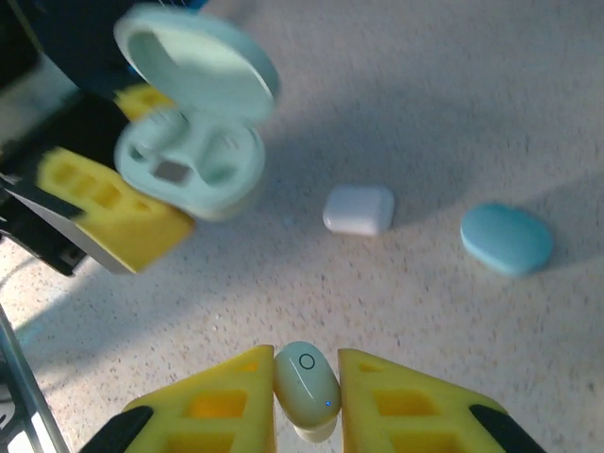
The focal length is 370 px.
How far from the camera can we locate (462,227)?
0.27 metres

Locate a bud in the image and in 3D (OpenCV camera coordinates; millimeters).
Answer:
(307, 382), at (1, 36, 86)

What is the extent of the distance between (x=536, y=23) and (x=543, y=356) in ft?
1.06

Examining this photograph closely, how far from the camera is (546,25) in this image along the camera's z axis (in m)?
0.36

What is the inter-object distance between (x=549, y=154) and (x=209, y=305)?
0.32 meters

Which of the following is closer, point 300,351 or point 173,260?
point 300,351

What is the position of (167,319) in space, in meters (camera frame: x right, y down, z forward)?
(-0.130, 0.086, 0.354)

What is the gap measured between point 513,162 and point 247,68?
264mm

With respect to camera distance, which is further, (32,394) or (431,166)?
(32,394)

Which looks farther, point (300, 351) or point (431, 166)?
point (431, 166)

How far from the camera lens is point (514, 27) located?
0.37 meters

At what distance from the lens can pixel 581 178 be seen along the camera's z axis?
275 millimetres

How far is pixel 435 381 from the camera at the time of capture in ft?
0.24

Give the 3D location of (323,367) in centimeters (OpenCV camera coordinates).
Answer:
(0.5, 3.4, 9.0)

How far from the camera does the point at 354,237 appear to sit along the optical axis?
322 mm

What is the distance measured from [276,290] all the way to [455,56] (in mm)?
301

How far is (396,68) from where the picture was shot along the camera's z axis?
1.324 feet

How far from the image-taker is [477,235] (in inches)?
10.18
